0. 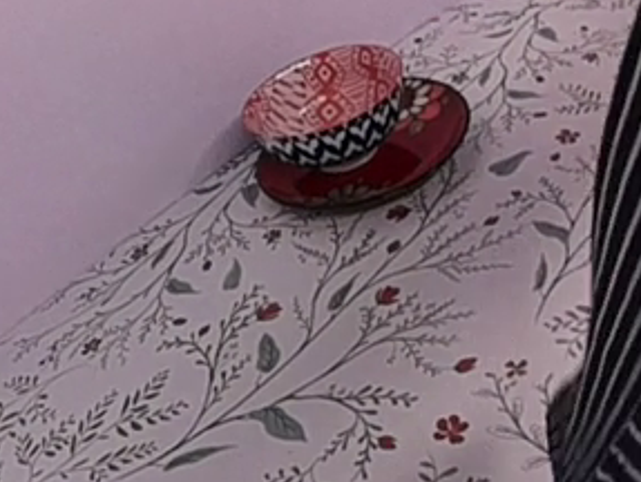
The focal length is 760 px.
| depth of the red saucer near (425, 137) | 532 millimetres |
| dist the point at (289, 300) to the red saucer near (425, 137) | 161 millimetres |
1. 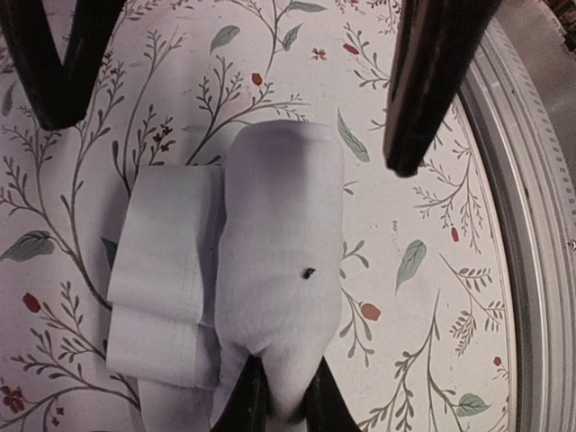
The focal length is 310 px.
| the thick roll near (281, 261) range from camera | 81 millimetres |
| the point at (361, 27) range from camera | 182 millimetres |
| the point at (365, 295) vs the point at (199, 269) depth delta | 41 millimetres |
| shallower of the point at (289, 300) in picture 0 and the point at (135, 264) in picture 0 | The point at (289, 300) in picture 0 |
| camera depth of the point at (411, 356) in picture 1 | 129 millimetres |
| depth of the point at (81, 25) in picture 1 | 72 millimetres |
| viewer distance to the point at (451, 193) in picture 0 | 484 millimetres |
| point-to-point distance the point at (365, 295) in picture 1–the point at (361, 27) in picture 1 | 173 millimetres |
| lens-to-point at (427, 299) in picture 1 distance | 139 millimetres |
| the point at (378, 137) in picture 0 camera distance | 493 millimetres |
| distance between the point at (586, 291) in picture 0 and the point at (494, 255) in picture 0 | 63 millimetres |
